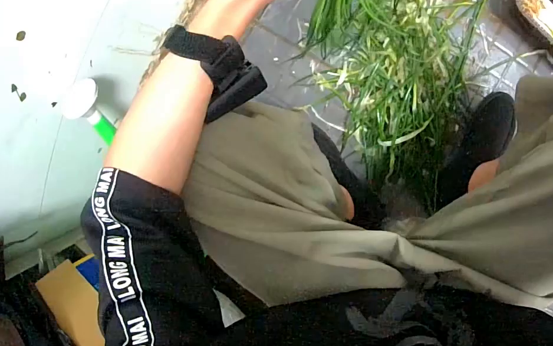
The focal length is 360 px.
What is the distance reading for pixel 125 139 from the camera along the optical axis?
279mm

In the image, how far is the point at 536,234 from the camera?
13.45 inches

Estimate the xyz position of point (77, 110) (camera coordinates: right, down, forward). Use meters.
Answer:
(-0.353, -0.089, 0.558)

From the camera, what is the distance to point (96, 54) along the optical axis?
616 millimetres

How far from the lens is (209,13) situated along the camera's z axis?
0.852 ft

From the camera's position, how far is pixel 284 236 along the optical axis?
1.231 ft

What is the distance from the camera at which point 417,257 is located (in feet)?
1.322

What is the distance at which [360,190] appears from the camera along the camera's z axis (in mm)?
783

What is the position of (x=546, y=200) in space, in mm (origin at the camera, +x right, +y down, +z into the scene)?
(296, 44, 321)

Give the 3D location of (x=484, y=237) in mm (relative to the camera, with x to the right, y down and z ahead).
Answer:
(241, 86, 375)

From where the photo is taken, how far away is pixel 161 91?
0.269m

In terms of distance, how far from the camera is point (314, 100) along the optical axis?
77.3 centimetres
